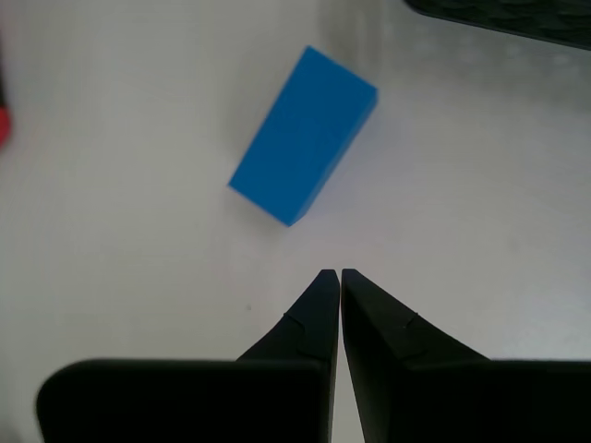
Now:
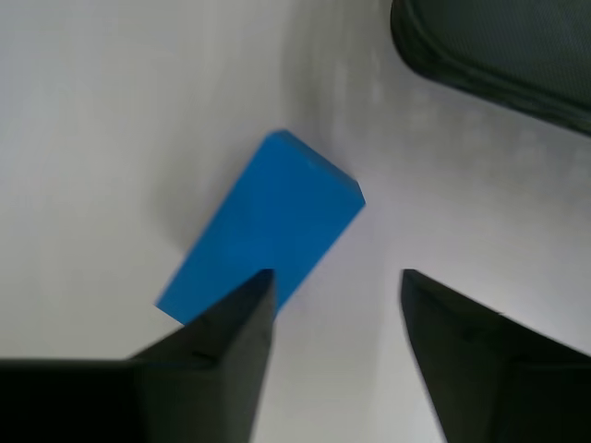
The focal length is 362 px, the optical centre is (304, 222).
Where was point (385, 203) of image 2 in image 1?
[401, 113]
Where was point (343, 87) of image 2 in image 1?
[364, 27]
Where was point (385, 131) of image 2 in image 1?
[397, 56]
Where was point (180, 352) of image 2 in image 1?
on the gripper
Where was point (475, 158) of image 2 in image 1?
[470, 70]
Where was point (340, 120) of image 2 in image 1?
[362, 52]
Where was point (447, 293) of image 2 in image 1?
on the gripper
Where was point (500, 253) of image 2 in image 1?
[500, 148]
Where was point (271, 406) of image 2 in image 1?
hidden
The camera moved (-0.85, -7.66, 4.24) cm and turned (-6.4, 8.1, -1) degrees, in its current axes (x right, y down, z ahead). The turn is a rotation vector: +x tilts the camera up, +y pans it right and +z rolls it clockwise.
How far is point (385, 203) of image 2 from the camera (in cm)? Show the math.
In image 1: (401, 113)
Lens distortion: small
Corrected for the turn = (401, 113) rotated by (6.4, -8.1, 1) degrees = (353, 72)
Shift in y = 72 - 203 = -131 px
Pixels from centre = 72 - 222 = -150 px
Depth = (focal length · move down - pixels from centre · move ahead) / shift = (362 · (-7.66) - (-150) · 4.24) / (-131) = (-2772.92 - (-636)) / (-131) = -2136.92 / (-131) = 16.3 cm
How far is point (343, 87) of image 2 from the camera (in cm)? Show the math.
In image 1: (364, 27)
Lens distortion: small
Corrected for the turn = (364, 27) rotated by (6.4, -8.1, 1) degrees = (319, -25)
Shift in y = -25 - 87 = -112 px
Pixels from centre = -25 - 222 = -247 px
Depth = (focal length · move down - pixels from centre · move ahead) / shift = (362 · (-7.66) - (-247) · 4.24) / (-112) = (-2772.92 - (-1047.28)) / (-112) = -1725.64 / (-112) = 15.4 cm
